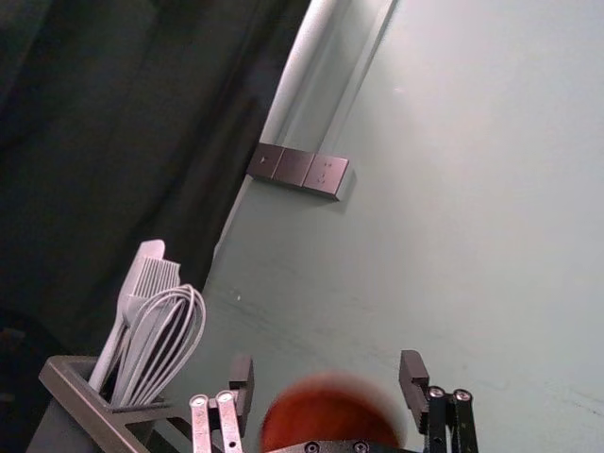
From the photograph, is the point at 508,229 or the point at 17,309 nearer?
the point at 508,229

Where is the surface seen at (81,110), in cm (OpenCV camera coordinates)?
(-41.9, -22.2, 70.2)

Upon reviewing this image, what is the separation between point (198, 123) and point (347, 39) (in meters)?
0.44

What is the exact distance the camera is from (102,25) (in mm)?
674

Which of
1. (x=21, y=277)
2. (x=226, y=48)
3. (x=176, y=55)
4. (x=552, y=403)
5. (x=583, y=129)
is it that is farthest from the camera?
(x=226, y=48)

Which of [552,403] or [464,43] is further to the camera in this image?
[464,43]

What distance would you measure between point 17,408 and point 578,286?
0.82 m

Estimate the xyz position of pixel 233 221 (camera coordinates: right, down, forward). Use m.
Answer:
(-0.174, -0.016, 0.957)

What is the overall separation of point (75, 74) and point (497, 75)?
0.82m

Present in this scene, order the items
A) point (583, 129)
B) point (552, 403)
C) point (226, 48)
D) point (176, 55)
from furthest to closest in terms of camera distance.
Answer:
point (226, 48) → point (176, 55) → point (583, 129) → point (552, 403)

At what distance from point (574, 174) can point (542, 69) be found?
0.738 feet

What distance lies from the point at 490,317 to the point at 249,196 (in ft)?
1.99

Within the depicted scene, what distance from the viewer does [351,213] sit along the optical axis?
816mm

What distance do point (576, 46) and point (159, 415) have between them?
89.3 cm

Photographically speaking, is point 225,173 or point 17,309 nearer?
point 17,309

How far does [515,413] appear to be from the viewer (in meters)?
0.59

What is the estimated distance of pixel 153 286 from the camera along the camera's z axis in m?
0.27

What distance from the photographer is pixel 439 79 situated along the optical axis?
80.7 cm

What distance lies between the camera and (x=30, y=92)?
636 millimetres

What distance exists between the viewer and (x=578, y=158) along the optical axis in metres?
0.65

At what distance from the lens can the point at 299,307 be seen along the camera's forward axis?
0.81 meters

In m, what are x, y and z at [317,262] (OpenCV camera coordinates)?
(0.036, 0.078, 0.819)

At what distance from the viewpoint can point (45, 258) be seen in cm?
72.9
